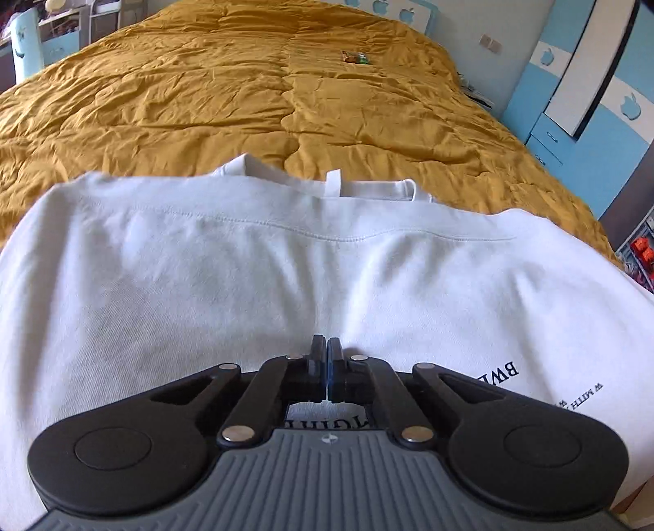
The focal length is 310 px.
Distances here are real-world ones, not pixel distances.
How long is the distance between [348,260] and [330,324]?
0.05 meters

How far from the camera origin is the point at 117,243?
16.2 centimetres

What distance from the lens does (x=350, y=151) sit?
1.195ft

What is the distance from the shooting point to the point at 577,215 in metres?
0.51

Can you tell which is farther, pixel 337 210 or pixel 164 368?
pixel 337 210

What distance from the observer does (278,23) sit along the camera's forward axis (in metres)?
1.08

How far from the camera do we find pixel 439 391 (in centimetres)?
7.9

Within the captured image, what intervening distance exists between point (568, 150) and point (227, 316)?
196.2 cm

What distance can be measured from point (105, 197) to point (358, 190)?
220mm

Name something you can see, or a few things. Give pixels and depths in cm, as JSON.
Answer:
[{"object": "shirt", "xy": [286, 278], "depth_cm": 18.1}, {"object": "quilt", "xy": [184, 102], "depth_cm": 37.2}, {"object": "small packet", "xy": [354, 57], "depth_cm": 94.1}]

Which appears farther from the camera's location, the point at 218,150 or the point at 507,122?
the point at 507,122

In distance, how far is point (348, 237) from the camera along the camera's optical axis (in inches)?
8.79

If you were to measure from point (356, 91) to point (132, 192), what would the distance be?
0.49m

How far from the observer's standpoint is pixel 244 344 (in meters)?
0.14

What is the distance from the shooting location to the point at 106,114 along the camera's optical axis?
311mm

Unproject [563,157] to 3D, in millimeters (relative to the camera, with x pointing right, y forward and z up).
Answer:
(1376, 1313, 678)

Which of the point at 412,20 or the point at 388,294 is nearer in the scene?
the point at 388,294

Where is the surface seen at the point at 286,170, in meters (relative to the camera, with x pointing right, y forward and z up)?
(-0.044, 0.306, 0.107)
